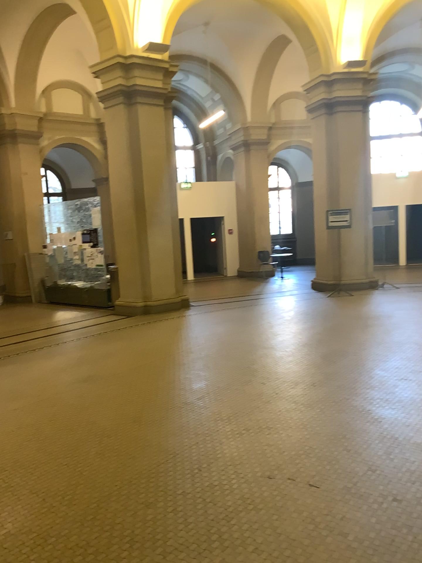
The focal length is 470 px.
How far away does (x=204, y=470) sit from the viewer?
298 centimetres

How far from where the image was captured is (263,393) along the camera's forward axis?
4273mm

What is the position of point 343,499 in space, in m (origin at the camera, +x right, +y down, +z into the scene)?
(0.74, 1.24, 2.59)

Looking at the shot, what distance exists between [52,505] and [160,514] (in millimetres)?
645

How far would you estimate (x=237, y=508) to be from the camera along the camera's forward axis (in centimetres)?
257

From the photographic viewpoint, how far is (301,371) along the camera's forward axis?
15.7 feet

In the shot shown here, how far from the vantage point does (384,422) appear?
3527mm

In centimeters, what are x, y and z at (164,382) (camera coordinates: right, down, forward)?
(-46, 108, 470)

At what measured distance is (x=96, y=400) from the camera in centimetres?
430

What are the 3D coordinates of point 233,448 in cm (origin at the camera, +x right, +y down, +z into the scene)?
(16, 121, 326)

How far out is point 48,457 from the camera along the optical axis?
3.27 metres

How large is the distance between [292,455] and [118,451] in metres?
1.21

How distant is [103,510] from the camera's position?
262 cm

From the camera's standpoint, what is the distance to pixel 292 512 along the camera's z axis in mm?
2506
